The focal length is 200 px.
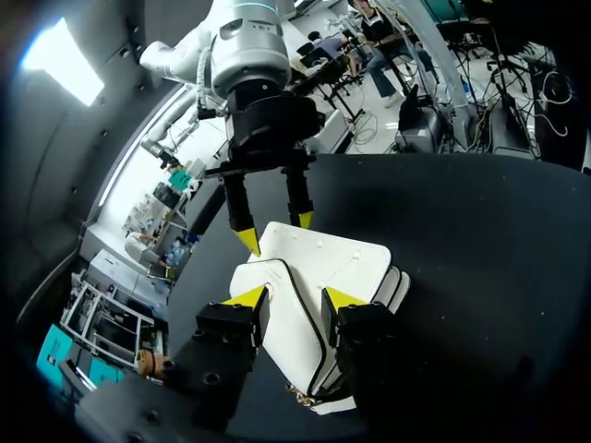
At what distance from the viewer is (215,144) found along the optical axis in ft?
13.512

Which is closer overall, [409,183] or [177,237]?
[409,183]

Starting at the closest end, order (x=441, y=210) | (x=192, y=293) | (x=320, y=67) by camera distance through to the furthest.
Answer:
(x=441, y=210)
(x=192, y=293)
(x=320, y=67)

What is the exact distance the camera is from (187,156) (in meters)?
3.846

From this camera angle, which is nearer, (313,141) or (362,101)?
(313,141)

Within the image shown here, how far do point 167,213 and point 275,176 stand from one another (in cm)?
444.4

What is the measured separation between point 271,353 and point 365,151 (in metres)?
1.739

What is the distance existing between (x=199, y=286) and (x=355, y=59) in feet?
15.877

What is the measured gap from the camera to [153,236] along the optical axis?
4039mm

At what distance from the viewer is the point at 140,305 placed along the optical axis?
257.1cm

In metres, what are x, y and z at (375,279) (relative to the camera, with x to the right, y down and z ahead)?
(0.051, 0.038, 0.112)

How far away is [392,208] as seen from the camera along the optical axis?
210 millimetres

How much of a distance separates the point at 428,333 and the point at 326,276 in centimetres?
10.5

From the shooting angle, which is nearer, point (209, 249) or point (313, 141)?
point (209, 249)

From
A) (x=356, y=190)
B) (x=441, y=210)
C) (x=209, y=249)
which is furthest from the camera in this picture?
(x=209, y=249)

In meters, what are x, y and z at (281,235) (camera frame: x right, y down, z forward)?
(-0.017, 0.020, 0.233)

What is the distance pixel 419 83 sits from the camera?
29.13 inches

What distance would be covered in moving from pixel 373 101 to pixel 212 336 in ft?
8.857

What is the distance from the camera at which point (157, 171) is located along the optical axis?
3.831 m

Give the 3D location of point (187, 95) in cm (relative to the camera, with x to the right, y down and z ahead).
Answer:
(-65.1, -74.7, 87.7)

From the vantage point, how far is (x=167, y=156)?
1085 mm

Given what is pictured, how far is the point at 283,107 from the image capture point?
13.3 cm

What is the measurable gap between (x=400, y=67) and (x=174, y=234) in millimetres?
5430
